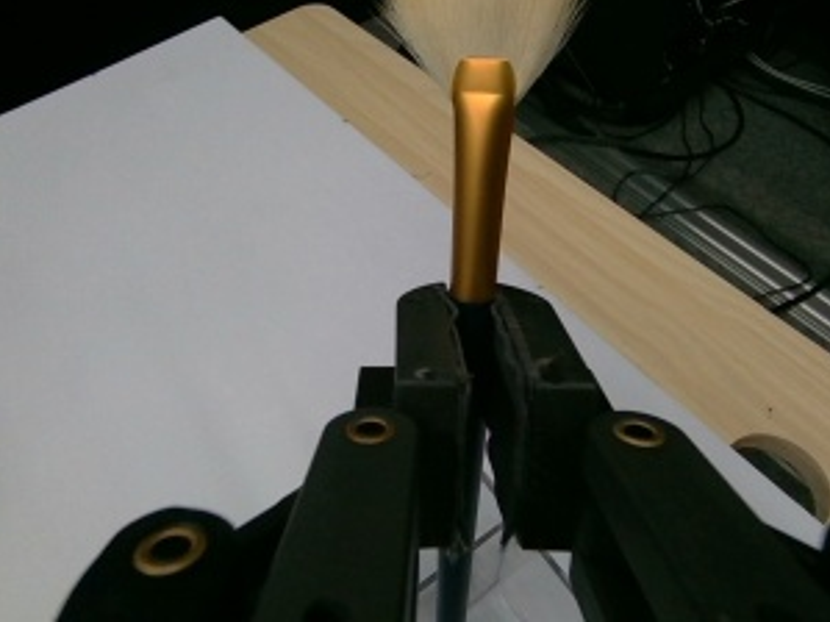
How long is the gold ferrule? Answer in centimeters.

roughly 3.7 cm

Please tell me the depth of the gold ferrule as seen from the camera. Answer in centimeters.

roughly 8.4 cm

